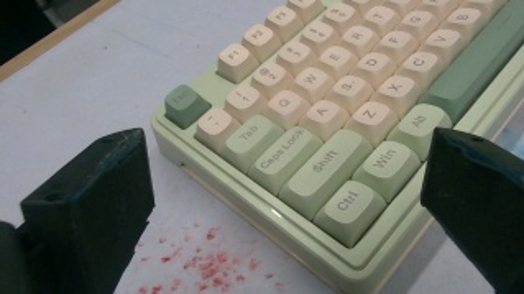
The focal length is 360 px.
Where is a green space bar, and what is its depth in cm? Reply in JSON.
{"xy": [454, 92], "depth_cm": 14.8}
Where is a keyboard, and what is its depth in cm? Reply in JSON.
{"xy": [386, 58], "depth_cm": 16.9}
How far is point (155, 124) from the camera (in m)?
0.19
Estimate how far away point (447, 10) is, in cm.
18.3
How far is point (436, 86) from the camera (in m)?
0.15
